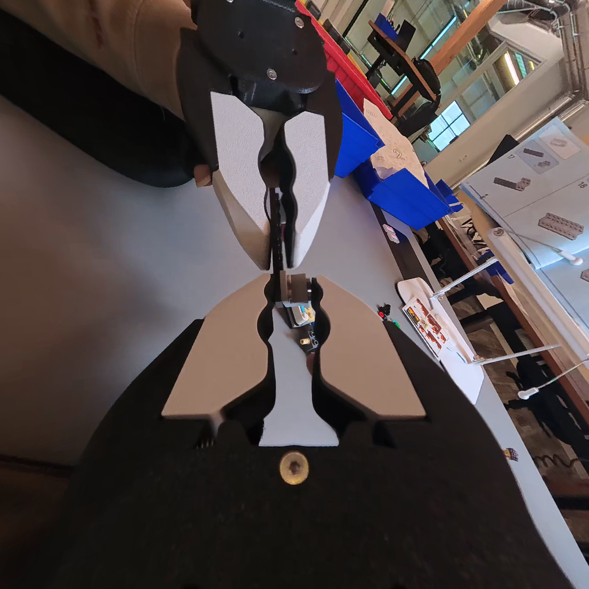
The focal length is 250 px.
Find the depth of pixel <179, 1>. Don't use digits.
seventeen centimetres
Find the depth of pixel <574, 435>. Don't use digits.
one hundred eighteen centimetres
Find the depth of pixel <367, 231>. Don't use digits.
forty-nine centimetres
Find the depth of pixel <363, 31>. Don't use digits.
four hundred eighty-five centimetres
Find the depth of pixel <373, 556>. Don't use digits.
four centimetres
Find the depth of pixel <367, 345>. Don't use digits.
eight centimetres
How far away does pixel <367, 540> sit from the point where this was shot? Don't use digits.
four centimetres
